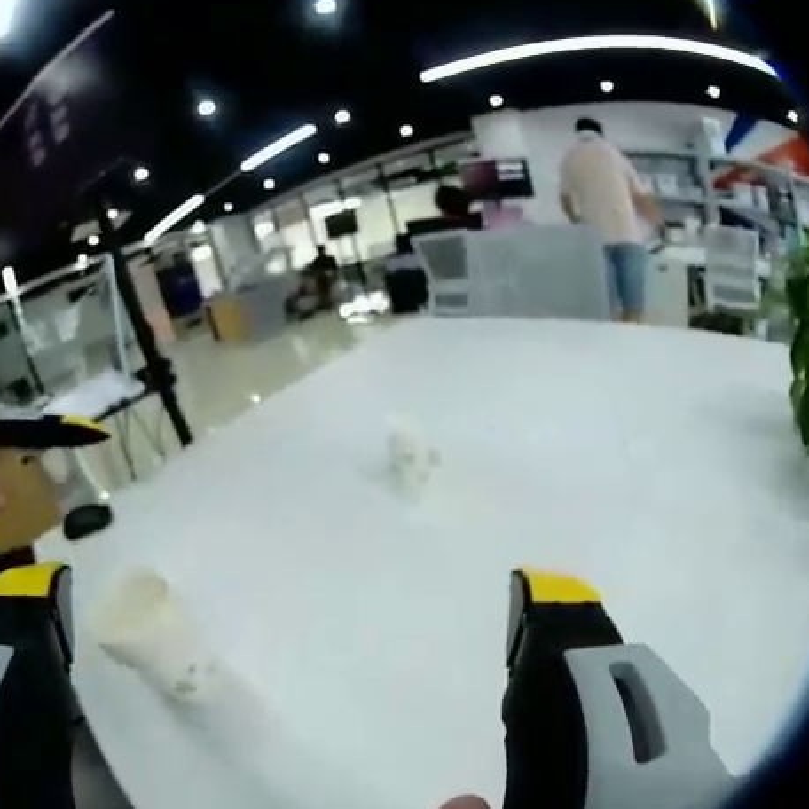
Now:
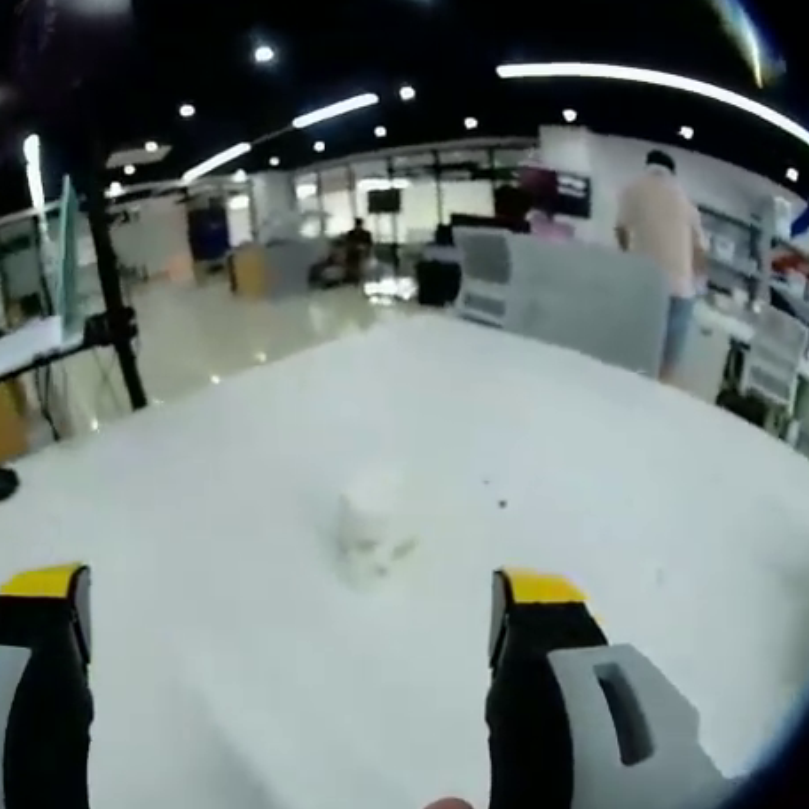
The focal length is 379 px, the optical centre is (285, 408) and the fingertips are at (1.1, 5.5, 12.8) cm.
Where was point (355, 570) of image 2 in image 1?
[404, 478]
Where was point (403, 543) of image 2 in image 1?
[435, 452]
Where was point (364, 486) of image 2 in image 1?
[399, 423]
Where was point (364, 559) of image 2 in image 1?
[410, 468]
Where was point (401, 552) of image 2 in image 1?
[435, 460]
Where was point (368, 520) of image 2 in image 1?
[407, 439]
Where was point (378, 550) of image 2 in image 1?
[418, 461]
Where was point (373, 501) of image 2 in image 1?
[407, 428]
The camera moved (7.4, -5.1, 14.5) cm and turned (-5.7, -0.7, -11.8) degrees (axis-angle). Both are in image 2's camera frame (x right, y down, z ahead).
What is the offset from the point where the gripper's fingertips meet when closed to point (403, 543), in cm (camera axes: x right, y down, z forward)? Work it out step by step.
In image 1: (435, 452)
Lens distortion: small
Without the rotation = (435, 452) rotated by (5.7, 0.7, 11.8) degrees = (430, 444)
Disparity in y = 444 - 543 = -99 px
Pixels from centre = 444 - 408 = 36 px
Depth = (focal length * move down - pixels from centre * move ahead) / disparity = (379 * (-5.1) - 36 * 14.5) / (-99) = (-1932.9 - 522) / (-99) = -2454.9 / (-99) = 24.8 cm
Right of the camera: about 8.4 cm
Down from the camera: about 9.6 cm
Offset = (right, down, depth) - fingertips = (8.4, 9.6, 24.8) - (1.1, 5.5, 12.8) = (7.3, 4.1, 12.0) cm
If I closed now, would that point be between the fingertips? no
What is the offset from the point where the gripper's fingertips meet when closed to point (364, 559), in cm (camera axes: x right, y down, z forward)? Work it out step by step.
In image 1: (410, 468)
Lens distortion: small
Without the rotation = (410, 468) rotated by (5.7, 0.7, 11.8) degrees = (402, 455)
Disparity in y = 455 - 559 = -104 px
Pixels from centre = 455 - 408 = 47 px
Depth = (focal length * move down - pixels from centre * move ahead) / disparity = (379 * (-5.1) - 47 * 14.5) / (-104) = (-1932.9 - 681.5) / (-104) = -2614.4 / (-104) = 25.1 cm
Right of the camera: about 5.6 cm
Down from the camera: about 10.8 cm
Offset = (right, down, depth) - fingertips = (5.6, 10.8, 25.1) - (1.1, 5.5, 12.8) = (4.5, 5.3, 12.3) cm
If I closed now, would that point be between the fingertips? no
